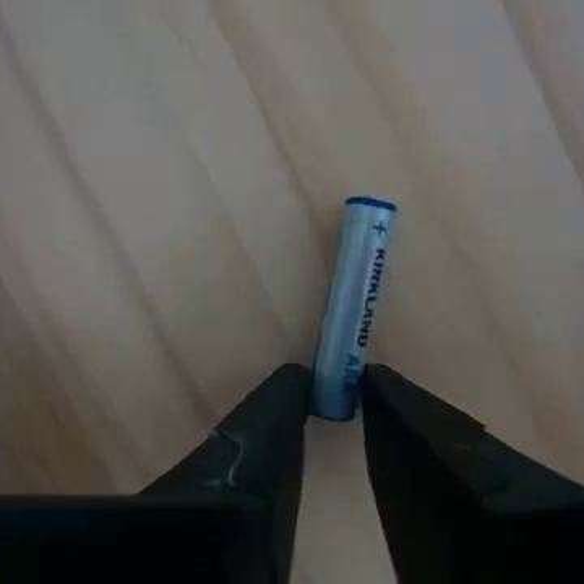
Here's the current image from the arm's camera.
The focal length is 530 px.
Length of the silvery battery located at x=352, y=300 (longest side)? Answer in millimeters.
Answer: Maybe 42 mm.
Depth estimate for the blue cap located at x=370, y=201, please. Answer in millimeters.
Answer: About 97 mm from the camera.
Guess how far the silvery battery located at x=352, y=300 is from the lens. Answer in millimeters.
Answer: The camera is 98 mm from the silvery battery located at x=352, y=300.
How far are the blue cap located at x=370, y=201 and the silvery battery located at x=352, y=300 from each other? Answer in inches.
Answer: Just about 0.7 in.
